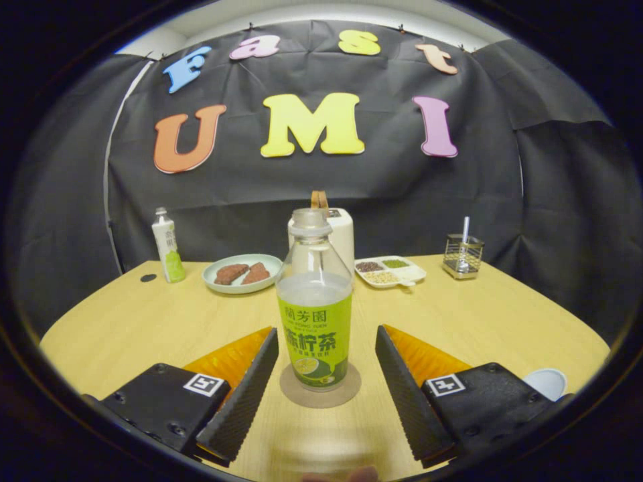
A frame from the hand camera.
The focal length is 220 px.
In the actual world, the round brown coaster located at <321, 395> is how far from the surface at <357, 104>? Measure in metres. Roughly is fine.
My estimate is 0.81 metres.
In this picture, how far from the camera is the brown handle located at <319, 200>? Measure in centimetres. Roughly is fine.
43 centimetres or so.
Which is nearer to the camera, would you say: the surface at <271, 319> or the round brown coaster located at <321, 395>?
The round brown coaster located at <321, 395>, I think.
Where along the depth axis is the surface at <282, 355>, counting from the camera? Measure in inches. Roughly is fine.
About 9 inches.
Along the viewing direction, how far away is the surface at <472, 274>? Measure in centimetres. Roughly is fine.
That's 42 centimetres.
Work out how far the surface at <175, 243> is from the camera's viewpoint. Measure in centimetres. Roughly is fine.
44 centimetres, roughly.
